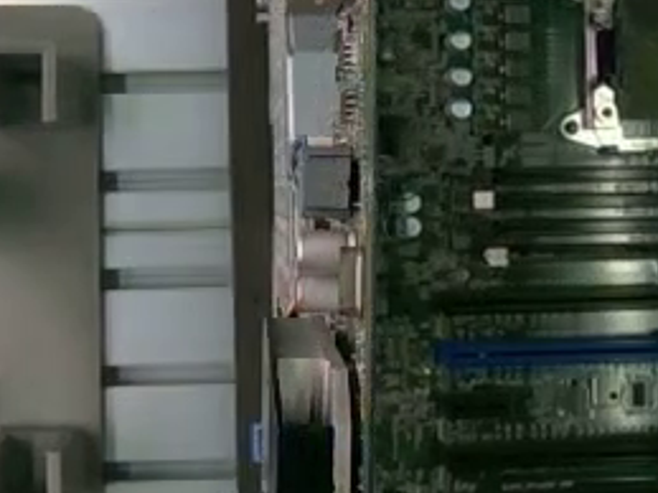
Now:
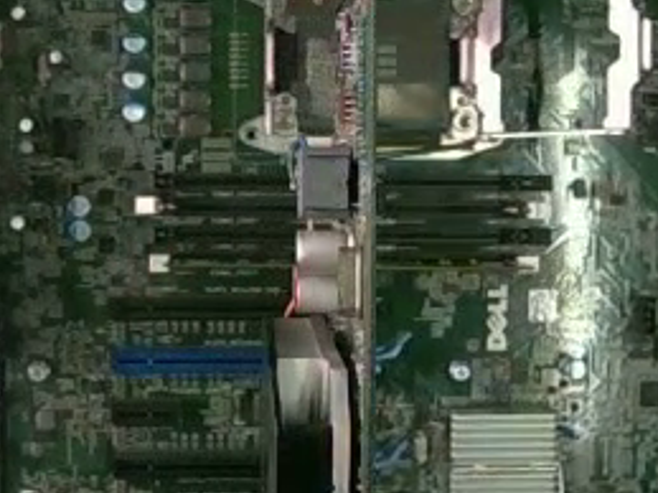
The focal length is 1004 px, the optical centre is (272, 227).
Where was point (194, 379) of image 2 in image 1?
[518, 371]
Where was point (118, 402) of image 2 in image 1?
[442, 396]
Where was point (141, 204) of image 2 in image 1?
[479, 199]
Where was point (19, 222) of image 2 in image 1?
hidden
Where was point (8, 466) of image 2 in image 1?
hidden
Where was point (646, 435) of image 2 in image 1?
out of view
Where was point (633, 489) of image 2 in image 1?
out of view
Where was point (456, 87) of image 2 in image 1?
out of view
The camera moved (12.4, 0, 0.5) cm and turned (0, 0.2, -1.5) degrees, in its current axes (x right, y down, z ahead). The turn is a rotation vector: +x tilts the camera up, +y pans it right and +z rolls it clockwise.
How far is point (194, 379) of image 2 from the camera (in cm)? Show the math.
In image 1: (518, 371)
Lens distortion: small
With the camera's turn undone = (518, 371) rotated by (0, -0.2, 1.5) degrees = (510, 377)
Shift in x = 510 − 194 = 316 px
Pixels from centre = 510 − 272 = 238 px
Depth = (focal length × move right − pixels from centre × move ahead) / shift = (1004 × 12.4 − 238 × 0.5) / 316 = (12449.6 − 119) / 316 = 12330.6 / 316 = 39.0 cm
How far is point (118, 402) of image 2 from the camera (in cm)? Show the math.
In image 1: (442, 396)
Lens distortion: small
With the camera's turn undone = (442, 396) rotated by (0, -0.2, 1.5) degrees = (434, 400)
Shift in x = 434 − 118 = 316 px
Pixels from centre = 434 − 272 = 162 px
Depth = (focal length × move right − pixels from centre × move ahead) / shift = (1004 × 12.4 − 162 × 0.5) / 316 = (12449.6 − 81) / 316 = 12368.6 / 316 = 39.1 cm
